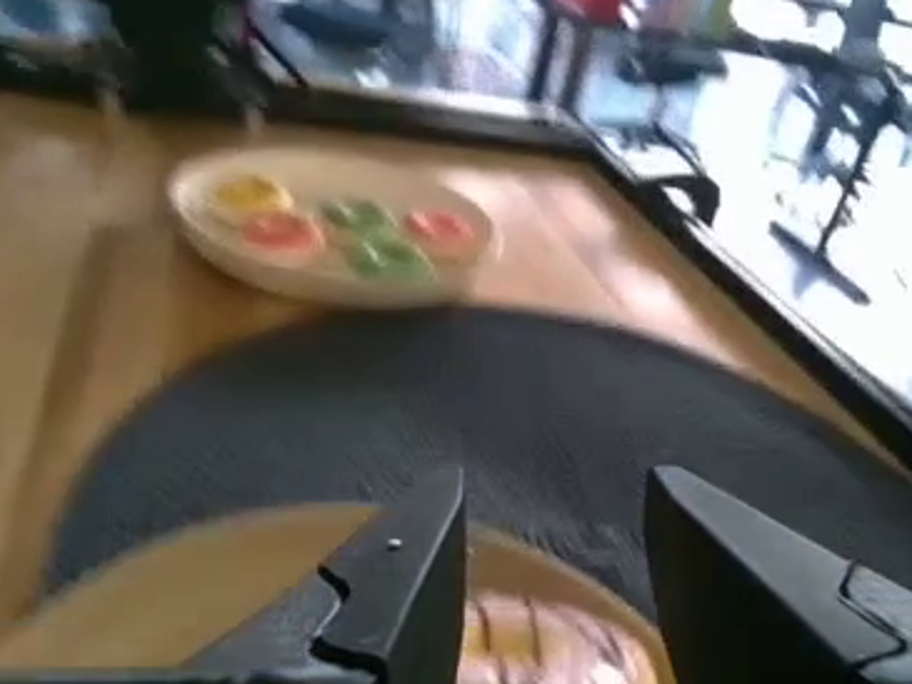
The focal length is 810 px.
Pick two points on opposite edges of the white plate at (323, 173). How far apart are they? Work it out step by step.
Real size ≈ 18.9 cm
Edges: (172, 202), (493, 252)
Size in the image = √((493 − 172)² + (252 − 202)²) = 325 px
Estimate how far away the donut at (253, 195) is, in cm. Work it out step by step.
Real size ≈ 4.8 cm
Edges: (212, 209), (284, 187)
Size in the image = √((284 − 212)² + (209 − 187)²) = 75 px
Depth = focal length × real size ÷ size in the image = 810 × 4.8 ÷ 75 = 51.8 cm
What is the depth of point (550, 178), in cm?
72.5
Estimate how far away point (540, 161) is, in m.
0.77
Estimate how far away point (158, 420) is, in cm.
33.0
